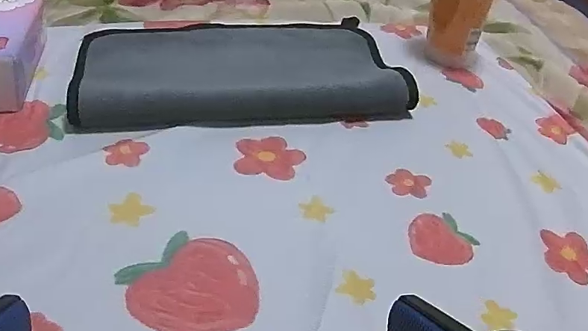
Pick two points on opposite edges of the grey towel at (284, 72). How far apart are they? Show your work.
Actual size ≈ 29.8 cm
Edge pixels: (70, 82), (403, 67)
Size in pixels = √((403 − 70)² + (82 − 67)²) = 333 px
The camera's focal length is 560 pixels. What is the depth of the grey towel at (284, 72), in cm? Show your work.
Depth = focal length × actual size / size in pixels = 560 × 29.8 / 333 = 50.1 cm
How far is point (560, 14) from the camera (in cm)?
79.3
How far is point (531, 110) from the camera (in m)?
0.50
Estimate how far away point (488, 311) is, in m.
0.30
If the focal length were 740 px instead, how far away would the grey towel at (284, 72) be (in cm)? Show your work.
Depth = focal length × actual size / size in pixels = 740 × 29.8 / 333 = 66.2 cm
